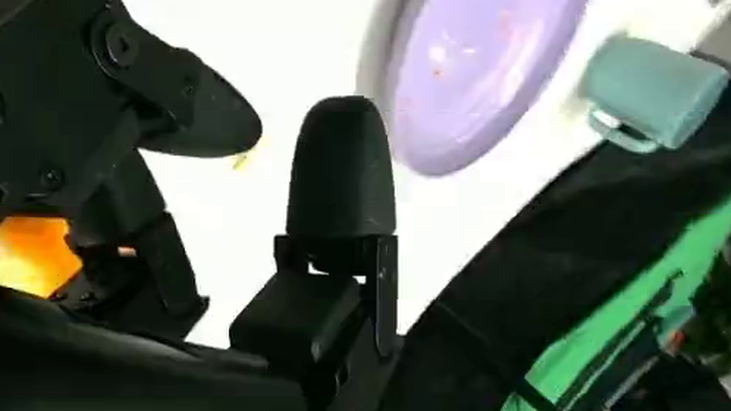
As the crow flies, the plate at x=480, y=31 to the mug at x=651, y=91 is 0.226 m.
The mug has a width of 0.120 m.
